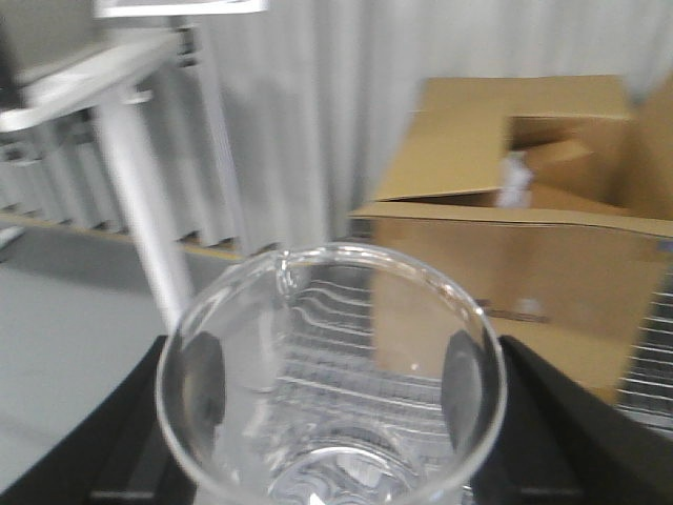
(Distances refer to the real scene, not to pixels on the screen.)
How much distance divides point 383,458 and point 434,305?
0.041m

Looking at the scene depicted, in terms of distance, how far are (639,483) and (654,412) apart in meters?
1.169

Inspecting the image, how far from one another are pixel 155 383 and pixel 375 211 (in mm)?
633

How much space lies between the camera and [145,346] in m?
1.467

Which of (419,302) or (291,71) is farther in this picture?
(291,71)

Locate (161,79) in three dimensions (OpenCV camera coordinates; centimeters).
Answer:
(-53.0, -47.7, 160.2)

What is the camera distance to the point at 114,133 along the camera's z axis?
1161 millimetres

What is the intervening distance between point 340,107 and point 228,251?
70.3 centimetres

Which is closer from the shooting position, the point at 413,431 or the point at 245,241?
the point at 413,431

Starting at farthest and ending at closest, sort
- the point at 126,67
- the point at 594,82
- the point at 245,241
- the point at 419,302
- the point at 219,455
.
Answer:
the point at 245,241
the point at 594,82
the point at 126,67
the point at 419,302
the point at 219,455

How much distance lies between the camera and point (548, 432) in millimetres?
84

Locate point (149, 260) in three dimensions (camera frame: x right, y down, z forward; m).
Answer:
(-0.468, 0.065, 1.324)

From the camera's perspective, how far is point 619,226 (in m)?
0.641

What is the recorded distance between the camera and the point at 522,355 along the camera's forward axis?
99mm

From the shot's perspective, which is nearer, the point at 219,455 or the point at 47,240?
the point at 219,455

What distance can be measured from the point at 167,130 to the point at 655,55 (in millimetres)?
1401

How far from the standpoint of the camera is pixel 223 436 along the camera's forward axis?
0.106m

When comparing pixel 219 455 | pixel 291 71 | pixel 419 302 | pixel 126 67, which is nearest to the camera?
pixel 219 455

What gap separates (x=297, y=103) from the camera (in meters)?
1.503

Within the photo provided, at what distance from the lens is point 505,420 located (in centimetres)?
8.9

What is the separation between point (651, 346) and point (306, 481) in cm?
124.1

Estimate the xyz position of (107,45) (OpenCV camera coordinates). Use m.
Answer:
(-0.477, -0.399, 1.104)

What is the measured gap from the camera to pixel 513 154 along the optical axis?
3.836 ft
